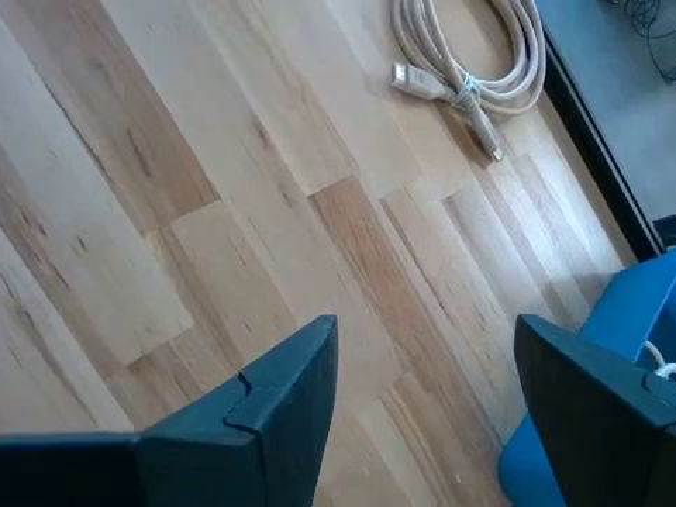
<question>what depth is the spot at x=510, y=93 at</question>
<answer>35.0 cm</answer>
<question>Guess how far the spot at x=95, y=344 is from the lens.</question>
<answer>21.1 cm</answer>
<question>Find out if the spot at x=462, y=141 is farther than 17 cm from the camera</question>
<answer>yes</answer>
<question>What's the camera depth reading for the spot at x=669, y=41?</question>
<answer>241.7 cm</answer>
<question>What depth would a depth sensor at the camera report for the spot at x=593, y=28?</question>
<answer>214.2 cm</answer>
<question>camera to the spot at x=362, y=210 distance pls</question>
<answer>28.8 cm</answer>
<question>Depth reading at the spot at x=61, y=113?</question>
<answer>22.8 cm</answer>
